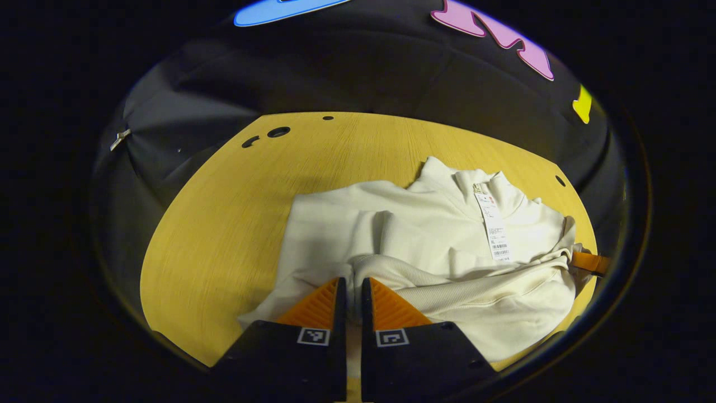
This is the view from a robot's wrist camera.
is the spot at pixel (309, 235) further away than 10 cm from cam
Return a boolean.
=> true
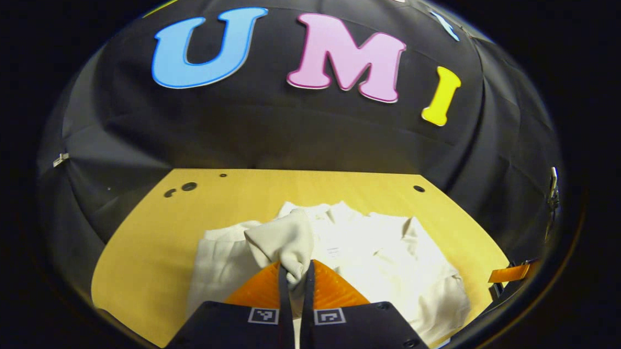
is the spot at pixel (264, 112) further away than 30 cm from cam
Return a boolean.
=> true
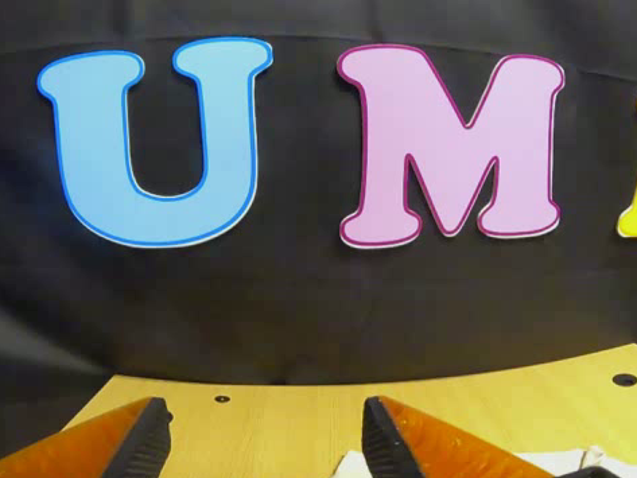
is the spot at pixel (399, 411) further away than 20 cm from cam
Return a boolean.
=> false
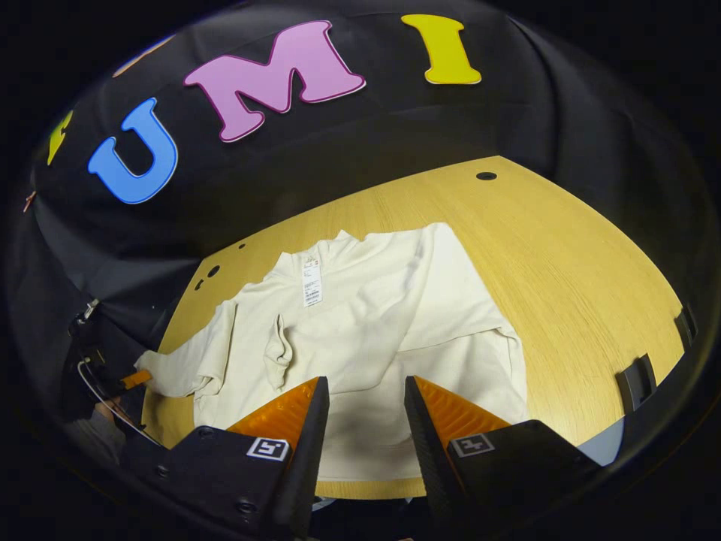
is the spot at pixel (429, 247) further away than 56 cm from cam
Return a boolean.
=> false
